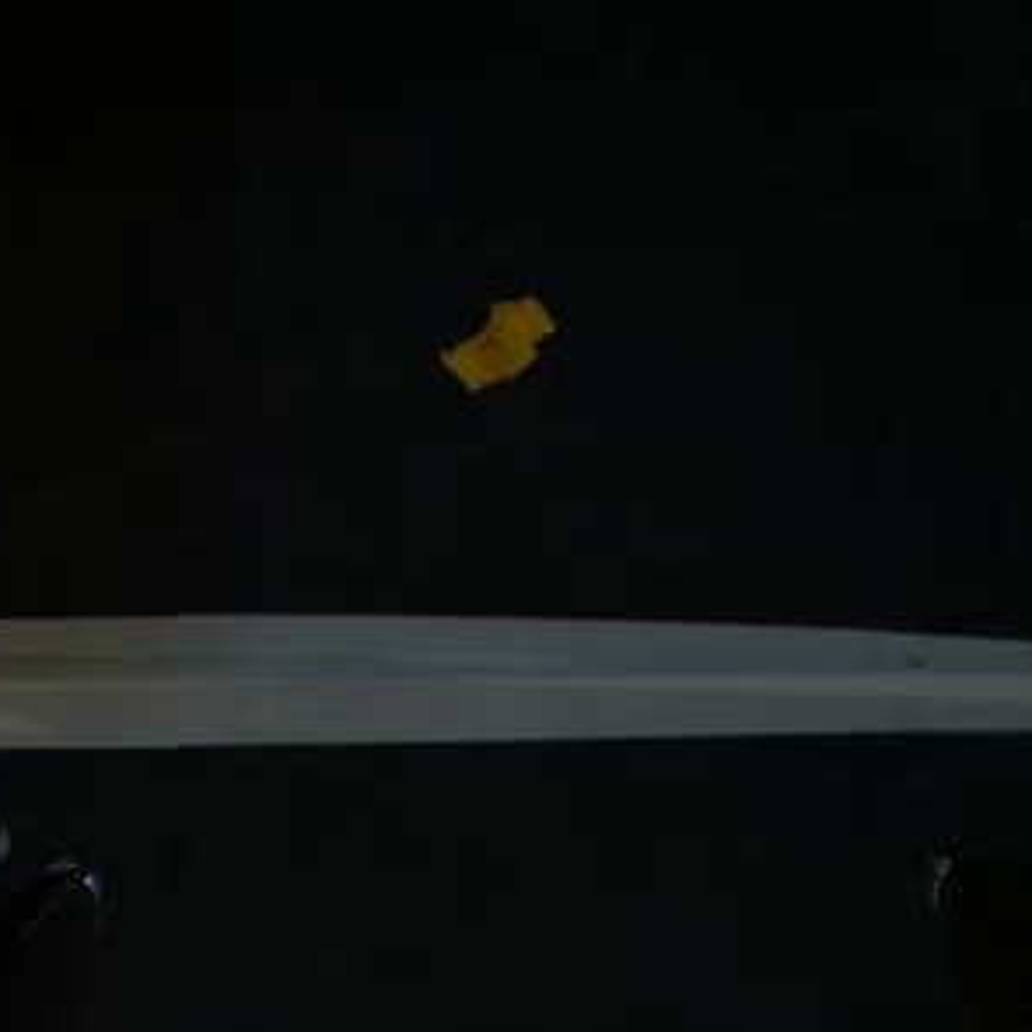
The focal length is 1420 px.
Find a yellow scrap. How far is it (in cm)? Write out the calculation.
Position in the image: (502, 344)
Edges: (458, 384), (543, 306)
Apparent size = √((543 - 458)² + (384 - 306)²) = 115 px
Physical size ≈ 4.3 cm
Distance = focal length × physical size / apparent size = 1420 × 4.3 / 115 = 53.1 cm
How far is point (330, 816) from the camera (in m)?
0.625
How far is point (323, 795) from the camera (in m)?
0.618
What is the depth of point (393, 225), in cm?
52.6
